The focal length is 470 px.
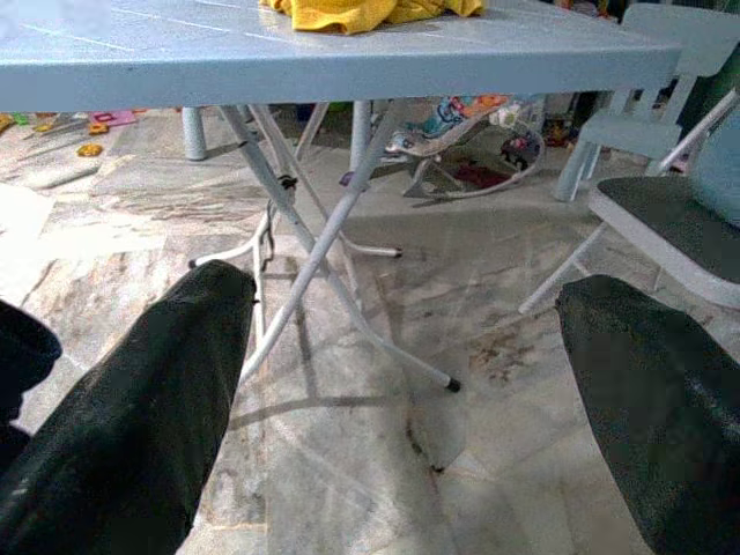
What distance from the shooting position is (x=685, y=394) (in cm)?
6.4

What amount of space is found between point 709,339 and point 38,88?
0.480 meters

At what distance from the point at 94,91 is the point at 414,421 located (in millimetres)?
789

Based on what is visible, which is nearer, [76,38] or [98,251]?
[76,38]

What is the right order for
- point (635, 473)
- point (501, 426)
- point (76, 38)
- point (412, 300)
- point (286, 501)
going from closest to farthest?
1. point (635, 473)
2. point (76, 38)
3. point (286, 501)
4. point (501, 426)
5. point (412, 300)

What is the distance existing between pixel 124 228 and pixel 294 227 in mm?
888

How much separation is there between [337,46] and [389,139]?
0.239 meters

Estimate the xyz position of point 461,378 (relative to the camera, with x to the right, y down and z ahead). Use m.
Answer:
(0.207, 0.230, 1.043)

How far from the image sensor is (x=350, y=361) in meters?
1.062

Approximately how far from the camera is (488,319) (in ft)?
3.901

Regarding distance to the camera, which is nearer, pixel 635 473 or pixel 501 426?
pixel 635 473

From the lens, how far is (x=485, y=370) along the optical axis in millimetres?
1063

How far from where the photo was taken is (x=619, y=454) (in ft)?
0.268

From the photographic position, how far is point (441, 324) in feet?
3.843

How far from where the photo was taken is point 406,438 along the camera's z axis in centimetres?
92.8

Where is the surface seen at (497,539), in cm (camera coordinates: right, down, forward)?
(22.2, 45.1, 80.5)

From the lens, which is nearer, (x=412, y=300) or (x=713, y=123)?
(x=713, y=123)

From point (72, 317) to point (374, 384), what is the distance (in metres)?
0.731

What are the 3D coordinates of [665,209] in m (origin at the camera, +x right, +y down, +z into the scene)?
(0.555, -0.120, 0.877)

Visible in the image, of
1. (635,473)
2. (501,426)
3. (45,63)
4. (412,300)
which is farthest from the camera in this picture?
(412,300)

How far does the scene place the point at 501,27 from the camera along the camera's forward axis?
543mm

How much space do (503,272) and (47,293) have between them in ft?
3.910

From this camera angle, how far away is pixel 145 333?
0.223 feet
